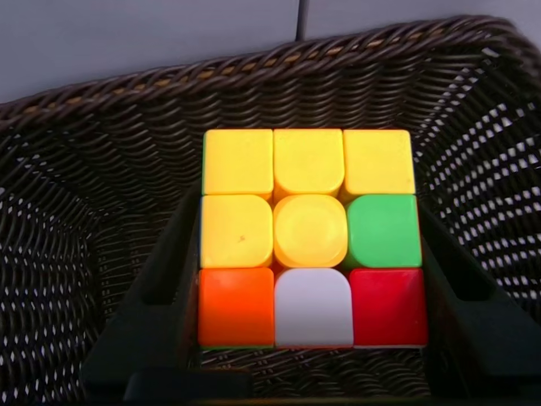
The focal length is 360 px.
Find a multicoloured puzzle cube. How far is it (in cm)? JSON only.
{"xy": [312, 279], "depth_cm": 9.1}
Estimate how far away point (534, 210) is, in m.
0.19
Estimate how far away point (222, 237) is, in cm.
9.4
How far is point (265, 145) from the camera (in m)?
0.10
